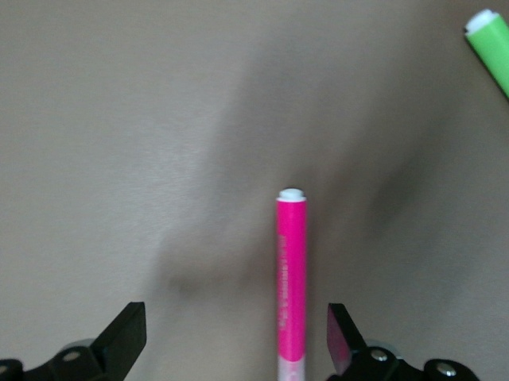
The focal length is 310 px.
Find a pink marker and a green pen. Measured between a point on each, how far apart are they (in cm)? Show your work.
Pink marker: at (290, 200), depth ≈ 16.1 cm
Green pen: at (487, 33), depth ≈ 15.6 cm
Difference across the image ≈ 13.1 cm
Depth difference = 16.1 − 15.6 = 0.5 cm
Total distance = √(difference across the image² + depth difference²) = √(13.1² + 0.5²) = 13.1 cm
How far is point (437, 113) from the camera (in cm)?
16.9
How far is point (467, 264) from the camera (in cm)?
17.8
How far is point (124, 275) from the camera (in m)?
0.179
